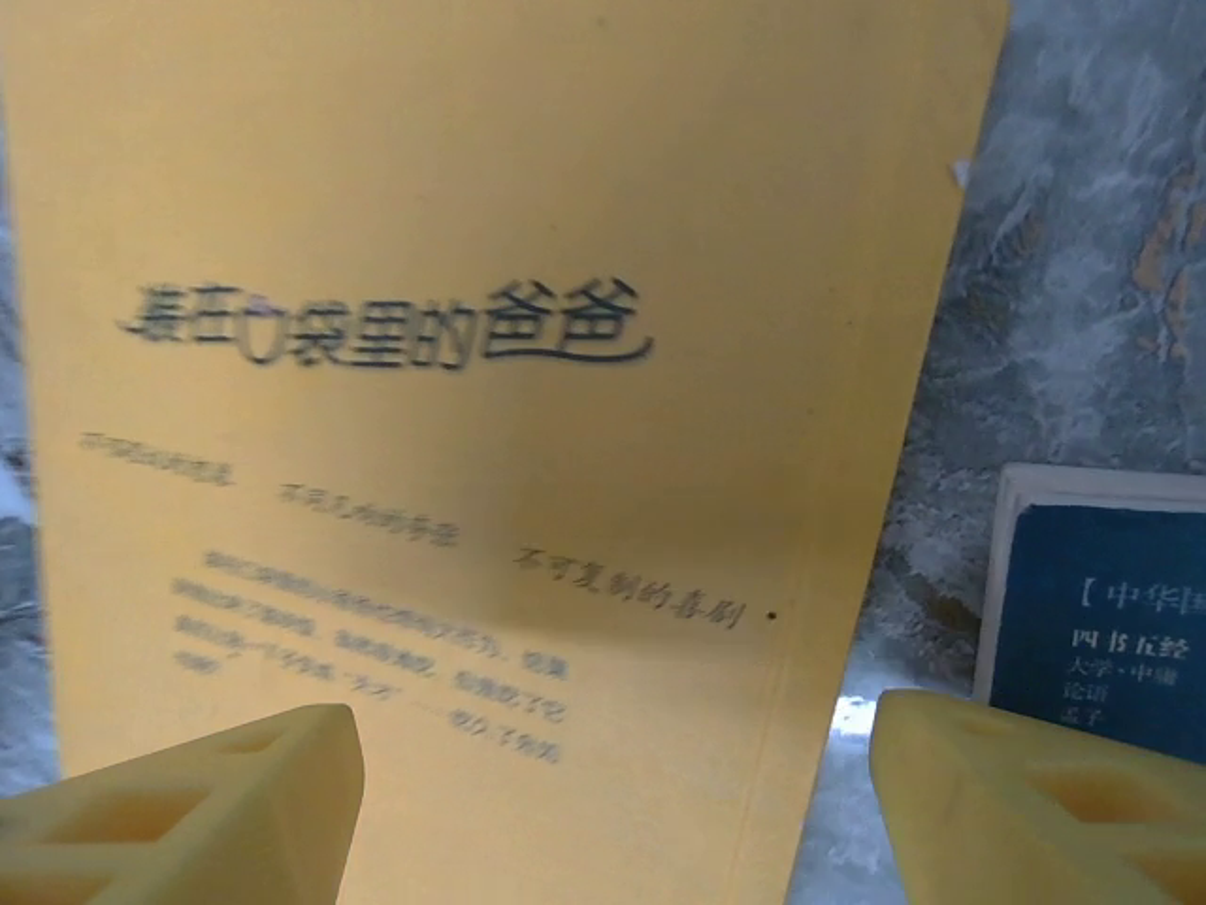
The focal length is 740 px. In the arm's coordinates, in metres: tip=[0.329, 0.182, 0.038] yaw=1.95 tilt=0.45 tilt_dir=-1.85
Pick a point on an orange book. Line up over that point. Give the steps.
Orange book: at (472, 472)
Going straight down, the gripper lands at: (663, 658)
Offset right in the image ≈ -0.030 m
Offset up in the image ≈ 0.028 m
Image right, in the arm's axes = (cos(yaw), sin(yaw)) = (cos(1.95), sin(1.95)) = (-0.370, 0.929)
Image up, in the arm's axes = (-sin(yaw), cos(yaw)) = (-0.929, -0.370)
Move = offset right × image right + offset up × image up = -0.030 × (-0.370, 0.929) + 0.028 × (-0.929, -0.370) = (-0.015, -0.038) m
Target = tip + move = (0.329, 0.182) + (-0.015, -0.038) = (0.314, 0.144) m
Distance to move = √((-0.015)² + (-0.038)²) = 0.041 m
Lined up before the move (within 0.02 m)? 0.041 ≥ 0.02, so no
